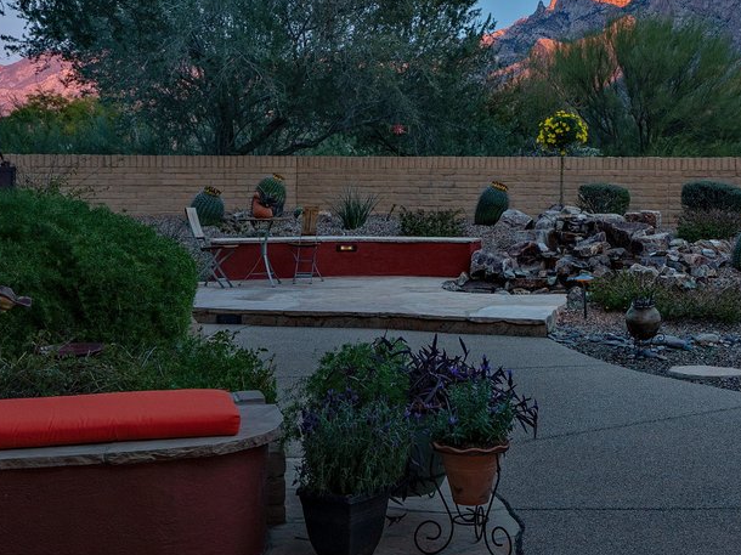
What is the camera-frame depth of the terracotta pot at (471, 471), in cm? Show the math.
Edge pixels: (435, 448), (507, 448)
True size across the line of sight ≈ 27.2 cm
Size in pixels = 507 − 435 = 72 px
Focal length ≈ 1050 px
Distance from the camera = focal length × true size / size in pixels = 1050 × 27.2 / 72 = 396.7 cm
